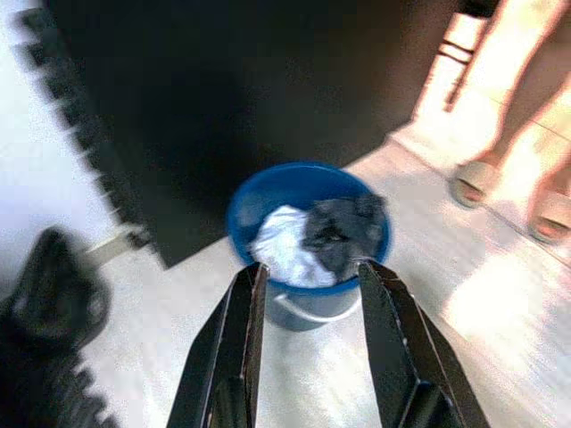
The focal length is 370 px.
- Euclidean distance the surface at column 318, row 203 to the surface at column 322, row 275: 14.9 cm
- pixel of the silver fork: not in the image
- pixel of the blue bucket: column 308, row 234
